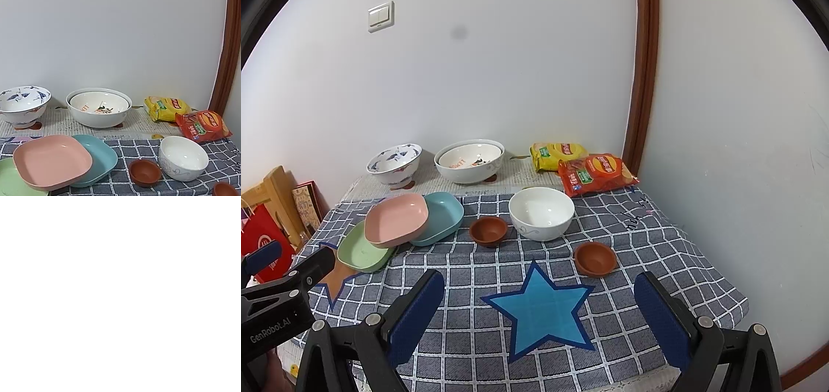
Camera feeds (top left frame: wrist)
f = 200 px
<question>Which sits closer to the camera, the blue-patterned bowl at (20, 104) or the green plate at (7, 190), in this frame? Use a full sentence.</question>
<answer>Depth-wise, of the blue-patterned bowl at (20, 104) and the green plate at (7, 190), the nearer is the green plate.</answer>
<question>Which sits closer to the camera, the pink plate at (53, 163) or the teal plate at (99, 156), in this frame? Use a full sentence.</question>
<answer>Depth-wise, of the pink plate at (53, 163) and the teal plate at (99, 156), the nearer is the pink plate.</answer>
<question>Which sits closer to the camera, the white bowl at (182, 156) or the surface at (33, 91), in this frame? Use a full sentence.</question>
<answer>Depth-wise, of the white bowl at (182, 156) and the surface at (33, 91), the nearer is the white bowl at (182, 156).</answer>
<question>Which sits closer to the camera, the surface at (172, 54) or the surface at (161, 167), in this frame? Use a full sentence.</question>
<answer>Depth-wise, of the surface at (172, 54) and the surface at (161, 167), the nearer is the surface at (161, 167).</answer>
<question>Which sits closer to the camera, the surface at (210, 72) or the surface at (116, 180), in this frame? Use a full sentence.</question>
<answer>Depth-wise, of the surface at (210, 72) and the surface at (116, 180), the nearer is the surface at (116, 180).</answer>
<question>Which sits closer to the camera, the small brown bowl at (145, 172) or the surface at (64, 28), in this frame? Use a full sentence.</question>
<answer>Depth-wise, of the small brown bowl at (145, 172) and the surface at (64, 28), the nearer is the small brown bowl at (145, 172).</answer>
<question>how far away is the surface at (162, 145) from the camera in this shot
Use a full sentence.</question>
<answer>The image puts the surface at (162, 145) at a depth of 443 millimetres.</answer>
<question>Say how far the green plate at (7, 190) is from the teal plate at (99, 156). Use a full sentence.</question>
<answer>The green plate at (7, 190) and the teal plate at (99, 156) sit about 220 millimetres from each other.</answer>
